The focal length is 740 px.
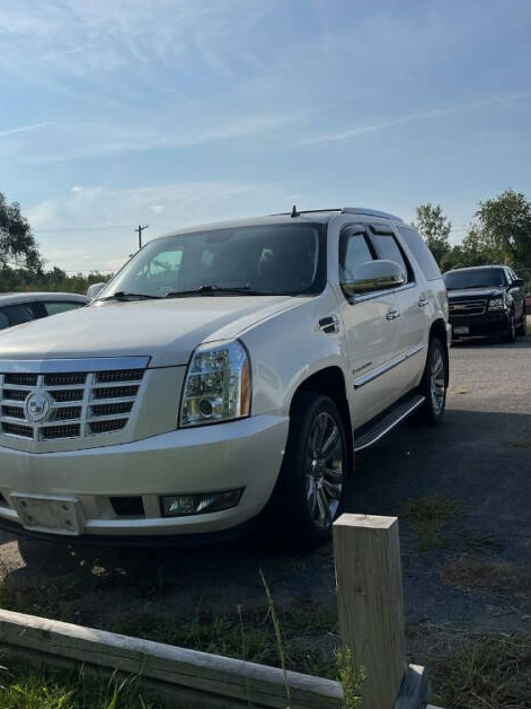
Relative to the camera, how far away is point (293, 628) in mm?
3000

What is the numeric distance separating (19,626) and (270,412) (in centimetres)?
139

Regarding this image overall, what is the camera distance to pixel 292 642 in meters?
2.87

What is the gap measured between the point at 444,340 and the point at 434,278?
618 mm

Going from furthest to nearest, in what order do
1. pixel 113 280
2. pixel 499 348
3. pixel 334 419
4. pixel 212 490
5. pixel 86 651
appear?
pixel 499 348 > pixel 113 280 > pixel 334 419 > pixel 212 490 > pixel 86 651

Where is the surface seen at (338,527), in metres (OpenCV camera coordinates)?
(0.19, 0.44, 1.89)

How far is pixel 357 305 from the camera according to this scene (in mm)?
4703

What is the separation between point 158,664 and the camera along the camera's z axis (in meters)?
2.28

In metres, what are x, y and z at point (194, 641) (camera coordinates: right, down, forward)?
(-0.28, 1.15, 2.91)

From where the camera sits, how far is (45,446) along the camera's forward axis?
324 cm

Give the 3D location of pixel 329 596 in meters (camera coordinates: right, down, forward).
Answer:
(0.29, 1.09, 3.30)

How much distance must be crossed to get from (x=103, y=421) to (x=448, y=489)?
8.64 feet

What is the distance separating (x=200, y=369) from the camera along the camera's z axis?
3.24m

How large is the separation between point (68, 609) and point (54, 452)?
73 cm

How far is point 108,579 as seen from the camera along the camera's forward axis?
3659 mm

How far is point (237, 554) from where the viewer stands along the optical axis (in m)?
3.94

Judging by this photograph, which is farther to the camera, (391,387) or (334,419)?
(391,387)

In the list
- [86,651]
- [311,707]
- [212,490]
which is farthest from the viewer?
[212,490]

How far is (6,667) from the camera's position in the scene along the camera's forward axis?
259 centimetres

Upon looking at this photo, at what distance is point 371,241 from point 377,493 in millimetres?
1911

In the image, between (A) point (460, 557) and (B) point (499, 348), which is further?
(B) point (499, 348)

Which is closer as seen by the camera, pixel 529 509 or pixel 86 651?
pixel 86 651

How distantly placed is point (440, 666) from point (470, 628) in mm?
352
